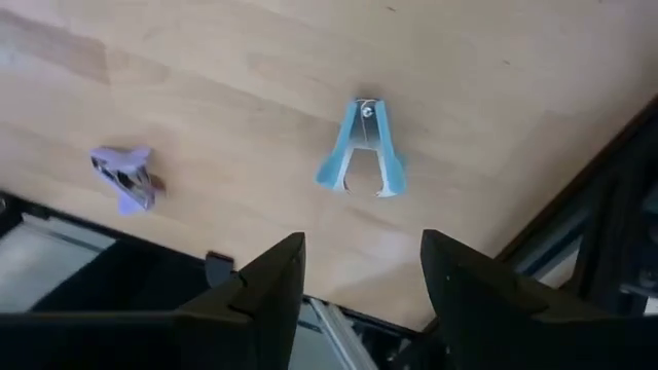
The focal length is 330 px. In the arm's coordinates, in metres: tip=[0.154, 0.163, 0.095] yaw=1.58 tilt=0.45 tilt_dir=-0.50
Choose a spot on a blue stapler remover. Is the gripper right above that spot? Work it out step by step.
Blue stapler remover: at (386, 140)
Where the gripper would land: (392, 100)
Offset right in the image ≈ 0.000 m
Offset up in the image ≈ -0.014 m
Image right, in the arm's axes = (cos(yaw), sin(yaw)) = (cos(1.58), sin(1.58)) = (-0.009, 1.000)
Image up, in the arm's axes = (-sin(yaw), cos(yaw)) = (-1.000, -0.009)
Move = offset right × image right + offset up × image up = 0.000 × (-0.009, 1.000) + (-0.014) × (-1.000, -0.009) = (0.014, 0.000) m
New position = tip + move = (0.154, 0.163) + (0.014, 0.000) = (0.168, 0.163) m
Distance to move = √(0.014² + 0.000²) = 0.014 m
Lined up (within 0.02 m)? 0.014 < 0.02, so yes
